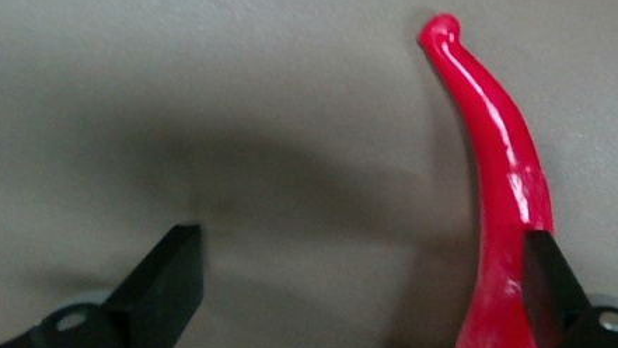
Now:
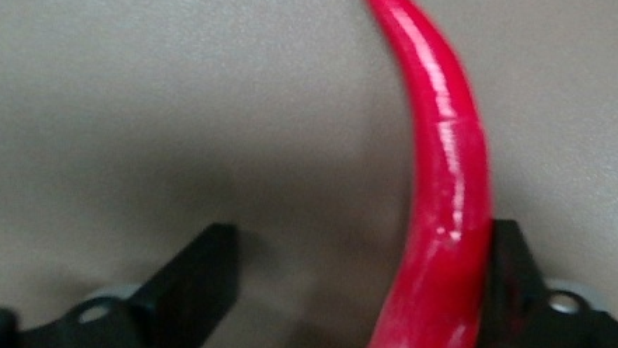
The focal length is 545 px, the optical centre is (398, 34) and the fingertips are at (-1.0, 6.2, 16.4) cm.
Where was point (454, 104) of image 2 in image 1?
[520, 155]
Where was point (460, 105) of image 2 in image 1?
[525, 156]
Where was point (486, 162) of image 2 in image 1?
[551, 207]
